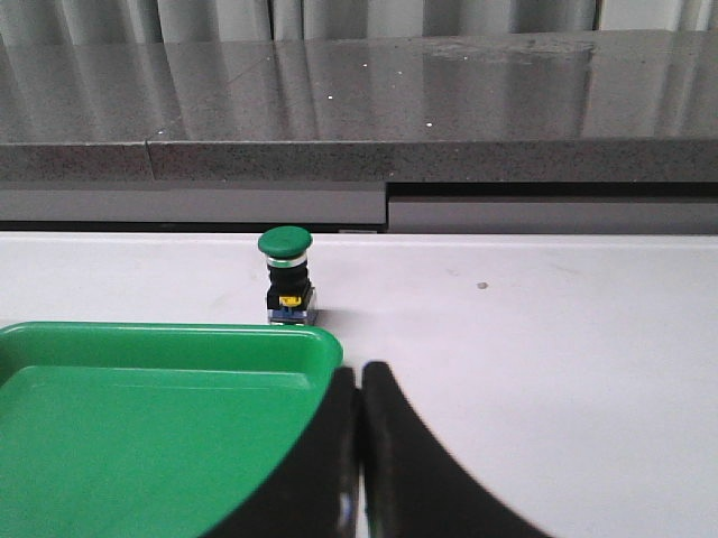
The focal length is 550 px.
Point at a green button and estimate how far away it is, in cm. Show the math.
Pixel: (285, 241)
Edges: (258, 242), (311, 242)
Span in the image = 311 − 258 = 53 px
Physical span ≈ 3.6 cm
Depth = focal length × physical span / span in the image = 550 × 3.6 / 53 = 37.4 cm
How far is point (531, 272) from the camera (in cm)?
47.8
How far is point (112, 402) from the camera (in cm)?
36.0
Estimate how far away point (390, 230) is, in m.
0.562
